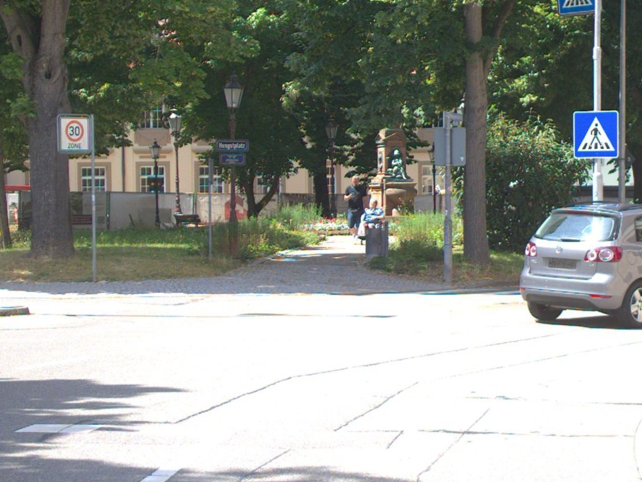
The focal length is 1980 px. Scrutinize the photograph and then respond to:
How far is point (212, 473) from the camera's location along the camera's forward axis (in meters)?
11.5

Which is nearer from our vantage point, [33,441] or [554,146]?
[33,441]

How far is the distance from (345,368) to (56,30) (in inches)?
806

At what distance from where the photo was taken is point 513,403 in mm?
15996

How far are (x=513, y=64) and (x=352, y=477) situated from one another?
3125cm

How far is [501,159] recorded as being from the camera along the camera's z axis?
135 ft

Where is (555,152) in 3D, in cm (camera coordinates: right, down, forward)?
(557, -208, 4696)

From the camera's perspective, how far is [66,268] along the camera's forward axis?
121 ft

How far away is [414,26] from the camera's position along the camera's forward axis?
37.9m

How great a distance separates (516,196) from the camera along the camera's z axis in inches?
1865

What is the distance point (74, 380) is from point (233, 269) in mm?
20742

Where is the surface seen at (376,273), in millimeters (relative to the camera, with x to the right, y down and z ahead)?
(1105, 636, 39374)

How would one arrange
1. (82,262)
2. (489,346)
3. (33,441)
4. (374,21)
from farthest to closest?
(374,21) → (82,262) → (489,346) → (33,441)

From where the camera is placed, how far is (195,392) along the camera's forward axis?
54.3 ft

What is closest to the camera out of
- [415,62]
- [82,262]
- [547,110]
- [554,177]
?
[82,262]

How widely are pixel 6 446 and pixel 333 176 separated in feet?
212

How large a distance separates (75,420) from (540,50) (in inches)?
1114

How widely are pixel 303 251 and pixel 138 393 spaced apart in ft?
96.6

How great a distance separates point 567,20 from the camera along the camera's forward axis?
47.2m

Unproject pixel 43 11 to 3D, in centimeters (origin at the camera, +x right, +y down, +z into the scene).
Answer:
(-535, -439, 3849)

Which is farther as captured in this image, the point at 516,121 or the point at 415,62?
the point at 516,121

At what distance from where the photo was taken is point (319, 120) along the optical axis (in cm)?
7407

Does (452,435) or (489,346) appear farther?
(489,346)
